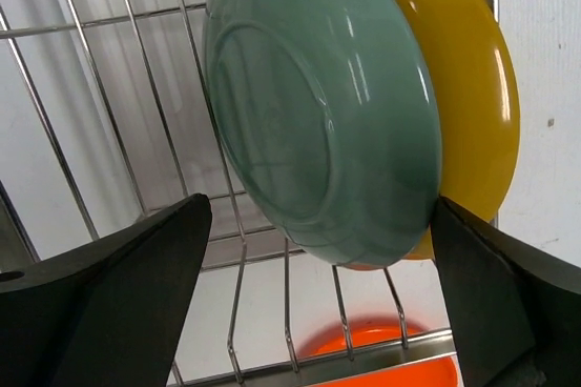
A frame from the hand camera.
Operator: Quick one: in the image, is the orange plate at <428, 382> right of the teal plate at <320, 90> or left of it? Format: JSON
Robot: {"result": "right"}
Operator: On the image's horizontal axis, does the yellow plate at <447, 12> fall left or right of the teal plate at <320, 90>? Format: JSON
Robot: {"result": "right"}
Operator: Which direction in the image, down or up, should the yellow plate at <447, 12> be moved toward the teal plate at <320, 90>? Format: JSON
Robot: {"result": "down"}
